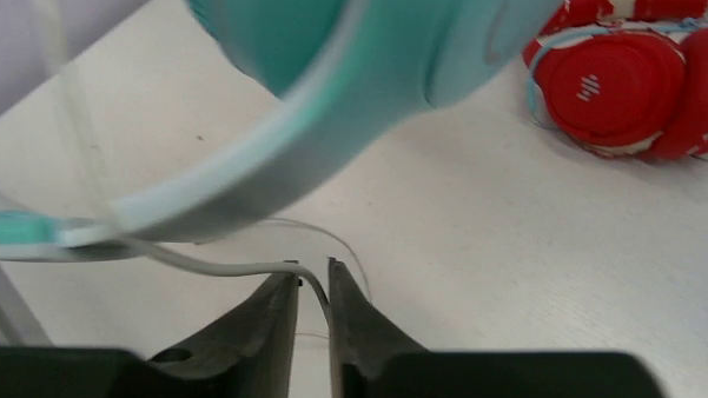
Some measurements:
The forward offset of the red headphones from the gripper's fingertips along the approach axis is 6.6 inches.
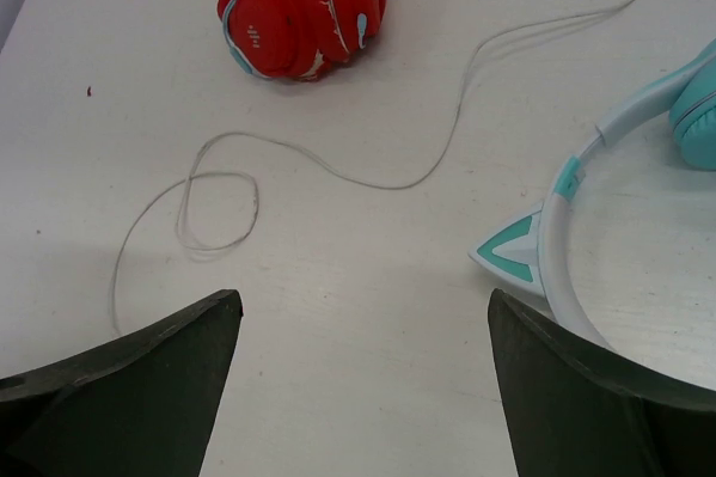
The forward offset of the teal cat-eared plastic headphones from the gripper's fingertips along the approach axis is 4.2 inches.
